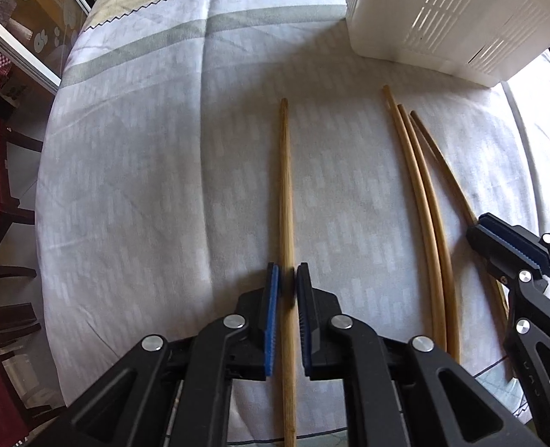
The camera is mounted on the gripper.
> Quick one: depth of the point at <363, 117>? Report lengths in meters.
0.137
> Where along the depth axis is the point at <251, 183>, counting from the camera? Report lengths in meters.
0.136
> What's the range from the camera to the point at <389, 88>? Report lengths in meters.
0.139
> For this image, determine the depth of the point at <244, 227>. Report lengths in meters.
0.135
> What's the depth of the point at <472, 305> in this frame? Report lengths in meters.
0.126
